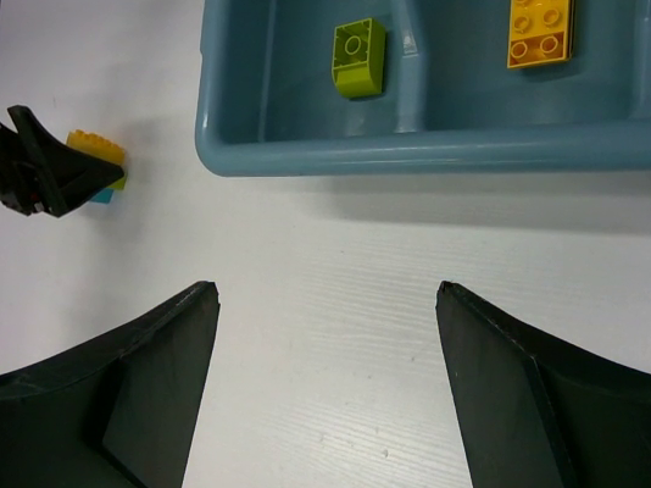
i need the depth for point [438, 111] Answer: 279 mm
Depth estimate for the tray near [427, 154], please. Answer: 225 mm
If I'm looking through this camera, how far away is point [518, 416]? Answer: 85 mm
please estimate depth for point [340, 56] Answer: 335 mm
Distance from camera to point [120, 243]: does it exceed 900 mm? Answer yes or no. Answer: no
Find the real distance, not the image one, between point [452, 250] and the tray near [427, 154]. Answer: 102 mm
